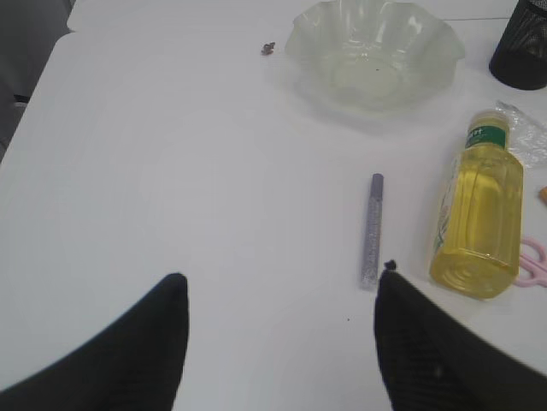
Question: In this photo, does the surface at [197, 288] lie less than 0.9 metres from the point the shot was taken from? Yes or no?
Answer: yes

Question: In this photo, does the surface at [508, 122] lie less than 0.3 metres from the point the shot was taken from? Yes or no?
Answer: no

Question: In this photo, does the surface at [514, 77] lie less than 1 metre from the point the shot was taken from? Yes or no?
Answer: yes

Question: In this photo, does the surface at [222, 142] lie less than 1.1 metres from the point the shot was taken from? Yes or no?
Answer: yes

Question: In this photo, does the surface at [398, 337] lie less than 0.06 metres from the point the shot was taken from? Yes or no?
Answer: no

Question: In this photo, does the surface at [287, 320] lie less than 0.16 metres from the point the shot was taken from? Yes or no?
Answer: no

